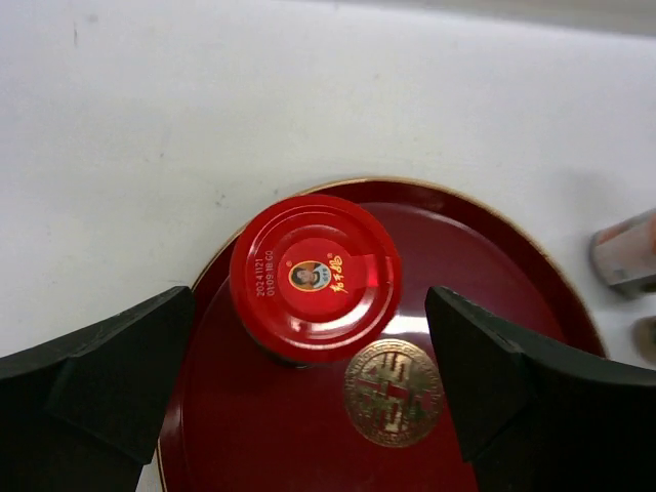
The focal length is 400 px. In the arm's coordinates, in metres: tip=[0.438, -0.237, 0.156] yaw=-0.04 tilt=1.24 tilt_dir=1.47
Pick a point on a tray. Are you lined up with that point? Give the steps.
Tray: pixel (363, 424)
Going straight down, the gripper lands at: (307, 296)
Error right in the picture ~ 0.055 m
Error up in the picture ~ -0.053 m
Picture right, in the arm's axes = (cos(yaw), sin(yaw)) = (cos(-0.04), sin(-0.04)) = (0.999, -0.040)
Picture up, in the arm's axes = (-sin(yaw), cos(yaw)) = (0.040, 0.999)
Move = error right * picture right + error up * picture up = 0.055 * (0.999, -0.040) + (-0.053) * (0.040, 0.999) = (0.053, -0.055) m
Target = tip + move = (0.438, -0.237) + (0.053, -0.055) = (0.491, -0.292) m
Length of the move = sqrt(0.053**2 + (-0.055)**2) = 0.076 m
Lined up (within 0.02 m)? 0.076 >= 0.02, so no
